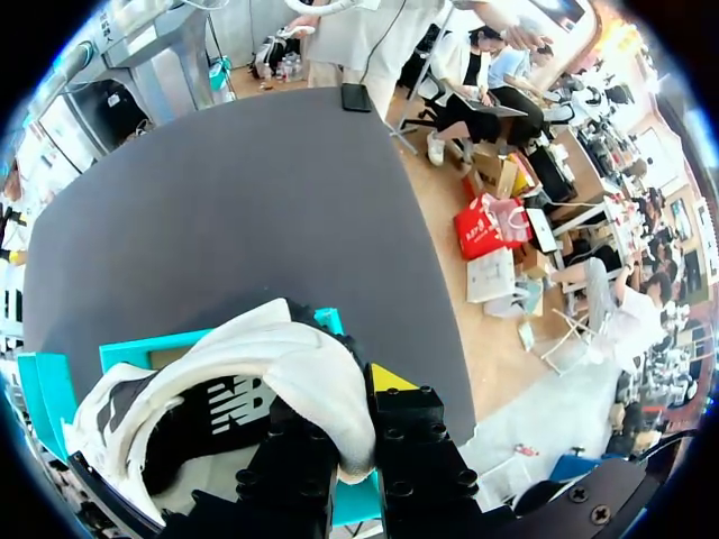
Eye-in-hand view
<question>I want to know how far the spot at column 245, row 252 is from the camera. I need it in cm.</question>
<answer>39.1 cm</answer>
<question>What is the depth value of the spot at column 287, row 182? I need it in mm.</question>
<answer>440 mm</answer>
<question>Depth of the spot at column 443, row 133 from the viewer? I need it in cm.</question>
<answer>129.3 cm</answer>
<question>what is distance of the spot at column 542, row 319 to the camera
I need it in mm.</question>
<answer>1384 mm</answer>
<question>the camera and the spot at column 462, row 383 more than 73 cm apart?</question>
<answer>no</answer>
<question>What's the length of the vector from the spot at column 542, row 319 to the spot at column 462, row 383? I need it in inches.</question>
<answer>61.2 in</answer>
